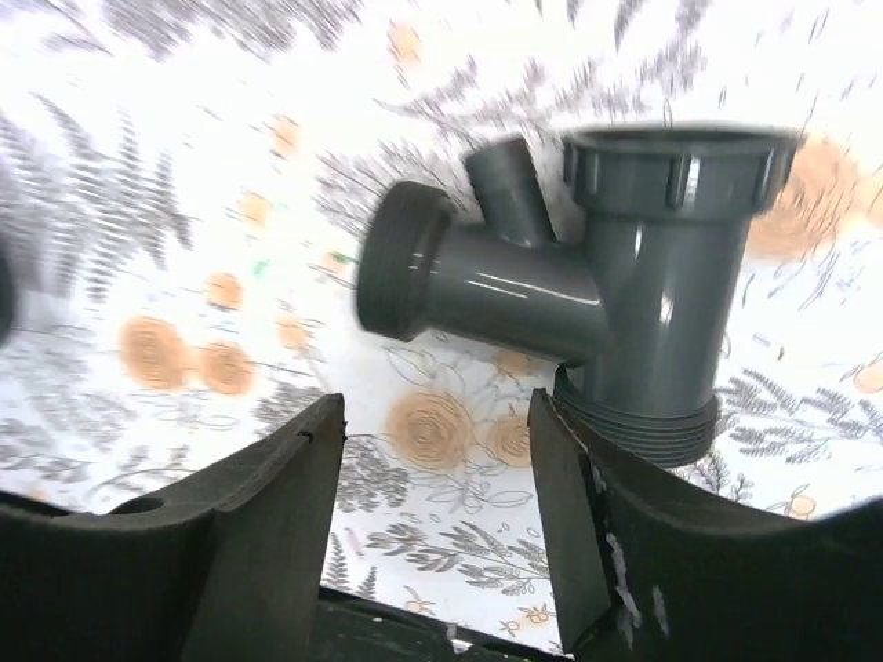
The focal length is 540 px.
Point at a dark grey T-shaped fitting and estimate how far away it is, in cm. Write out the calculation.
Location: (627, 306)
Endpoints: (385, 198), (730, 300)
Size in pixels = sqrt((730 - 385)**2 + (300 - 198)**2) = 360 px
True size ~ 11.4 cm
Depth = focal length * true size / size in pixels = 540 * 11.4 / 360 = 17.1 cm
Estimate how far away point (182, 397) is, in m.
0.278
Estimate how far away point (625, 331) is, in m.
0.166
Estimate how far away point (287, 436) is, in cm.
11.0
